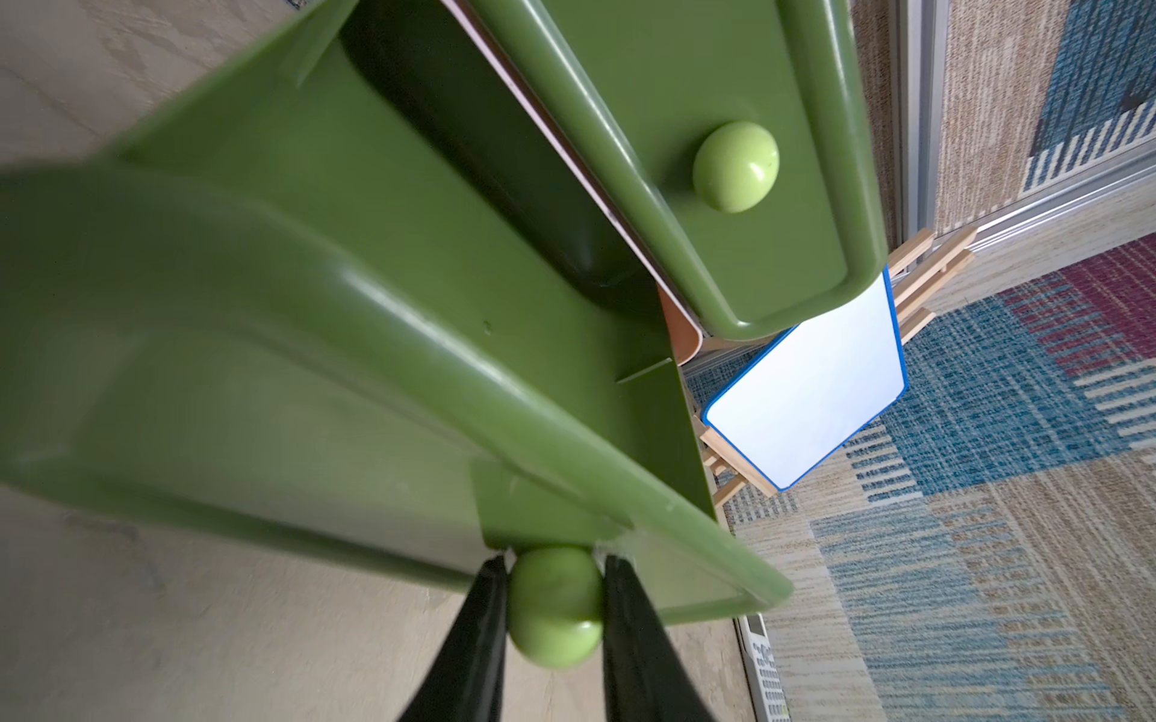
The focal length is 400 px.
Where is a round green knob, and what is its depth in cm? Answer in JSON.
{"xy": [736, 161], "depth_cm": 11.3}
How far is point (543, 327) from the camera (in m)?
0.179
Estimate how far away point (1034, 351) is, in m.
0.525
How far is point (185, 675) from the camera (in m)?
0.121
